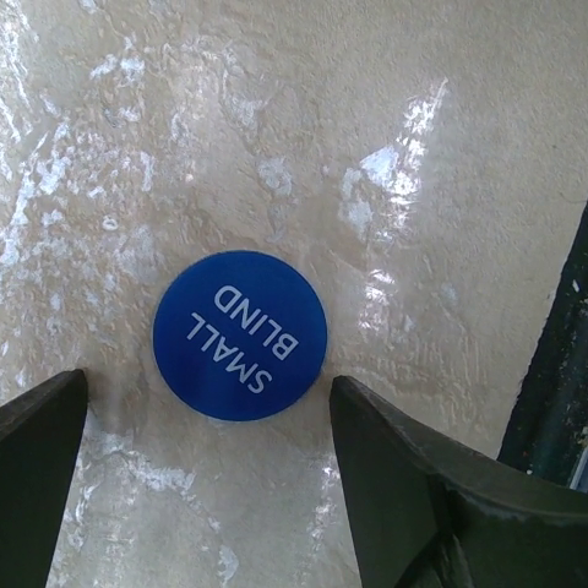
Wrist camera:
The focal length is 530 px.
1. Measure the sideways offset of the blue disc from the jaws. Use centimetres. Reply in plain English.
The side offset from the fingertips to the blue disc works out to 0.9 centimetres to the right.
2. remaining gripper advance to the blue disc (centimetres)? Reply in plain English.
Measured along the approach axis, the fingertips are short of the blue disc by 1.1 centimetres.
